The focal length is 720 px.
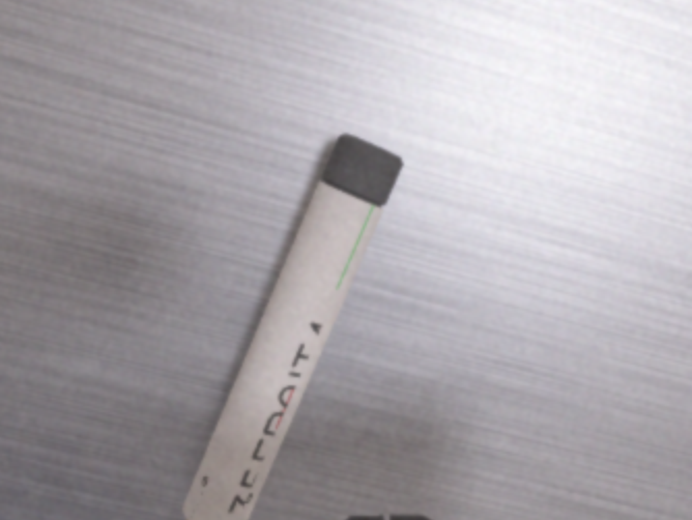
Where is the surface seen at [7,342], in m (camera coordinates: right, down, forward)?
(-0.073, 0.018, 0.154)

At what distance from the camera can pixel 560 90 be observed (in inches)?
5.94

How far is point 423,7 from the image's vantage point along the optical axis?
14.8cm

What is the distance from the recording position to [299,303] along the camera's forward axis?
141mm

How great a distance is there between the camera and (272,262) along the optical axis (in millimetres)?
154

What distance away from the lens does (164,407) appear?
15.7 centimetres

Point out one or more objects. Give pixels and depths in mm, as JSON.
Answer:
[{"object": "marker", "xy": [286, 347], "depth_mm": 142}]

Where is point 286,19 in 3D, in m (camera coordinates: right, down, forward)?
(-0.012, -0.048, 0.147)

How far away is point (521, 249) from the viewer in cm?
15.5

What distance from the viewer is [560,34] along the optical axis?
149 mm

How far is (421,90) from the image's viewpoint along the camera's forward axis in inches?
5.90
